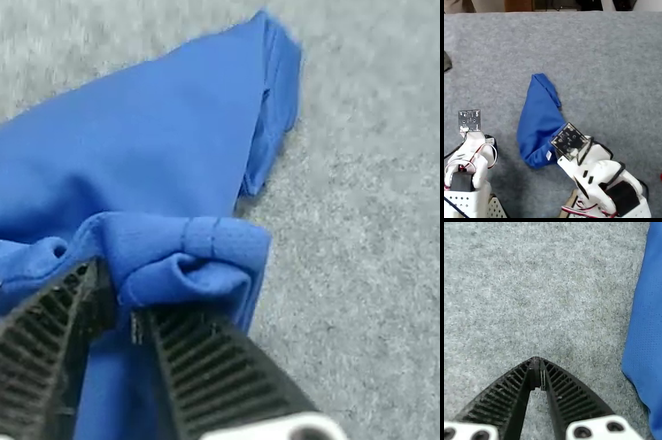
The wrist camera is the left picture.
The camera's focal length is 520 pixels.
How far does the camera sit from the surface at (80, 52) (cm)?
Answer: 25.8 cm
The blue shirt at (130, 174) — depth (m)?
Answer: 0.188 m
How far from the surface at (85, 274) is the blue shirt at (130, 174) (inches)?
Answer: 2.9 in
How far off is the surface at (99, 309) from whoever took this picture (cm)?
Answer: 12.0 cm
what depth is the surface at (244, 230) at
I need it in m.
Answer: 0.115 m
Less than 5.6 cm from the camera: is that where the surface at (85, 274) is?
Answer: no
